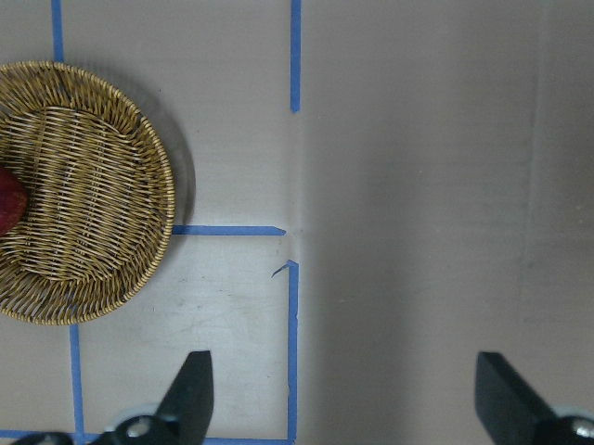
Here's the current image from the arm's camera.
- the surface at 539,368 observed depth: 471 millimeters
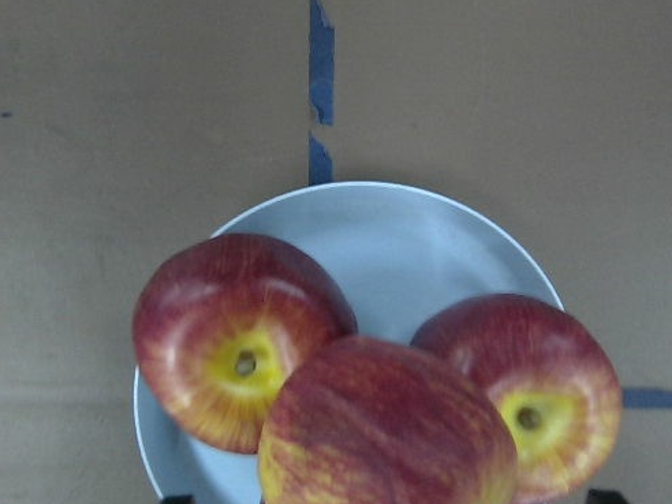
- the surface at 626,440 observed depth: 285 millimeters
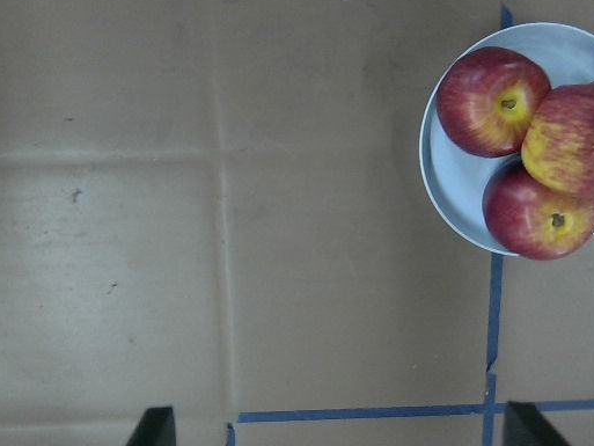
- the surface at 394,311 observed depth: 469 millimeters
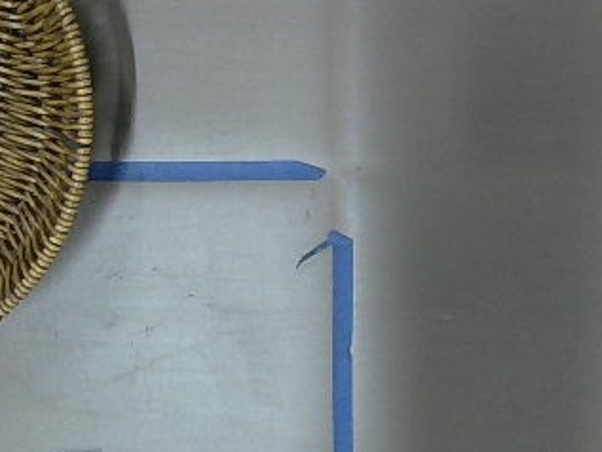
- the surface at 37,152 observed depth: 433 millimeters
